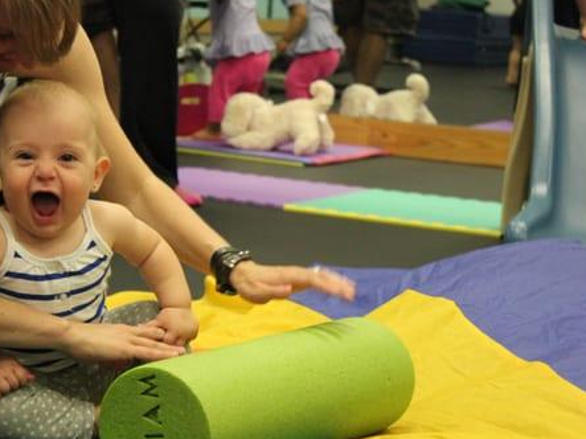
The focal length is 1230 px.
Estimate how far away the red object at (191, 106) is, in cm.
506.6
